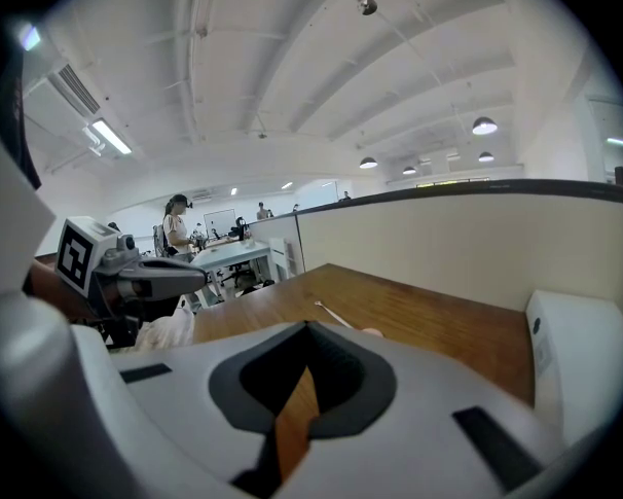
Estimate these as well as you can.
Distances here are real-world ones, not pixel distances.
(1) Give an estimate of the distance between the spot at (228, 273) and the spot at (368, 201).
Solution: 3.13m
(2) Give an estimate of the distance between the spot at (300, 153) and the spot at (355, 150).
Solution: 2.18m
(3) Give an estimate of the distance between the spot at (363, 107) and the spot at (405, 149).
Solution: 2.50m
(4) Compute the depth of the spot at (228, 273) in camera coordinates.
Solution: 2.91m
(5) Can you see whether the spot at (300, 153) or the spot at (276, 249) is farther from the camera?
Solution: the spot at (300, 153)
